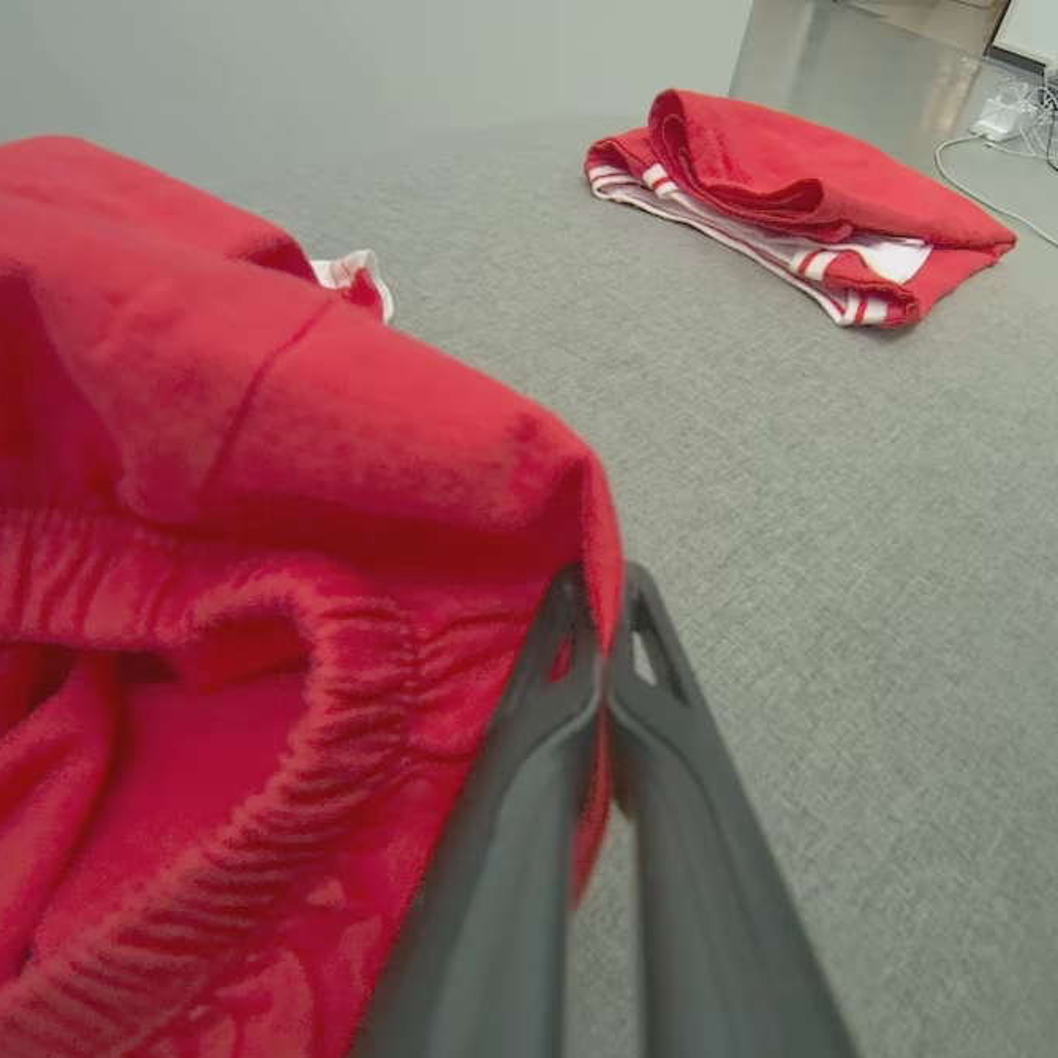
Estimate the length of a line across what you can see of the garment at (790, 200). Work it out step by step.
Real size: about 16.7 cm
Opposite edges: (647, 125), (954, 287)
Size in the image = sqrt((954 - 647)^2 + (287 - 125)^2) = 347 px
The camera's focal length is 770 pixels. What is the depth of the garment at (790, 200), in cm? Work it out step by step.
Distance from the camera = focal length * real size / size in the image = 770 * 16.7 / 347 = 37.1 cm
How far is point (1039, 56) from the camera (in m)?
3.054
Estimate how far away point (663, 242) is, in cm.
34.4
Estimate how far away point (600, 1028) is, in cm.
12.4
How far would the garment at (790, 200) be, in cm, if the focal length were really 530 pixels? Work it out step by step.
Distance from the camera = focal length * real size / size in the image = 530 * 16.7 / 347 = 25.5 cm
